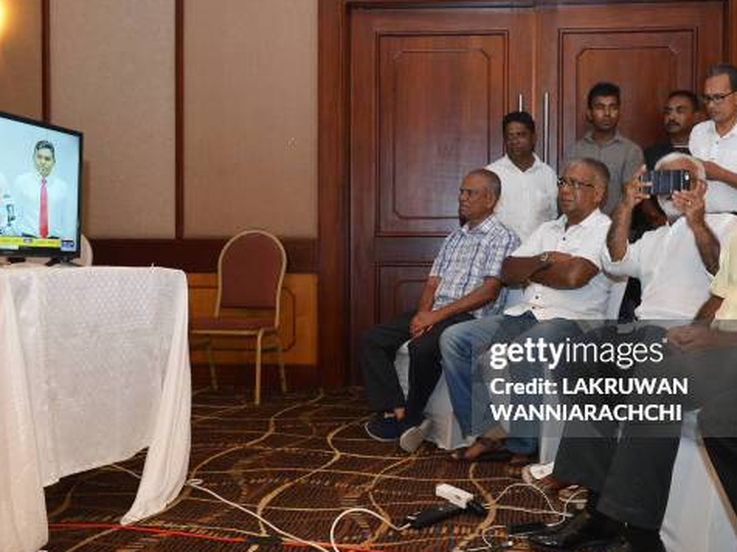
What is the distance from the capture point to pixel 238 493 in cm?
298

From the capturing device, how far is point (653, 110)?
502 centimetres

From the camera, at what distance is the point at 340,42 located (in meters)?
5.16

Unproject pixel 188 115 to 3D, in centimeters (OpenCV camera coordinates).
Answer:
(-111, -99, 535)

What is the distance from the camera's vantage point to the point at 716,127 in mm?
3602

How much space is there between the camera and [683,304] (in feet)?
9.37

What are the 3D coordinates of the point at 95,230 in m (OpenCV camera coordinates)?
(-1.72, -0.29, 5.46)

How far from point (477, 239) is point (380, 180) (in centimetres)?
150

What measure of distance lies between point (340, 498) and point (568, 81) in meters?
3.14

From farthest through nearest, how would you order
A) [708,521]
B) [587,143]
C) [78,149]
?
1. [587,143]
2. [78,149]
3. [708,521]

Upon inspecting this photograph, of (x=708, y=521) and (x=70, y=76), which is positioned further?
(x=70, y=76)

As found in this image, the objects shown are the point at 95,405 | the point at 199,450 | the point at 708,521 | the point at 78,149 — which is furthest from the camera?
the point at 199,450

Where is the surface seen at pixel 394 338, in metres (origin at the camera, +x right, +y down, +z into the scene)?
(0.12, 0.29, 3.99)

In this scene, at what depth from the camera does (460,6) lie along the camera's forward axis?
5.18 meters

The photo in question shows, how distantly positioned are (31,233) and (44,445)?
0.82 m

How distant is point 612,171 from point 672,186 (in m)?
1.71

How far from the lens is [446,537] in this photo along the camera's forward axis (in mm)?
2514

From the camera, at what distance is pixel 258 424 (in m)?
4.23

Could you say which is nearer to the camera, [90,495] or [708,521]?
[708,521]

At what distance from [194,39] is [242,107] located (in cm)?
51

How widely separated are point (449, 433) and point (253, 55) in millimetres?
2774

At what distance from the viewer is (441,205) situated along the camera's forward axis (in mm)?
5240

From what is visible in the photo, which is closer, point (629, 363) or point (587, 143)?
point (629, 363)
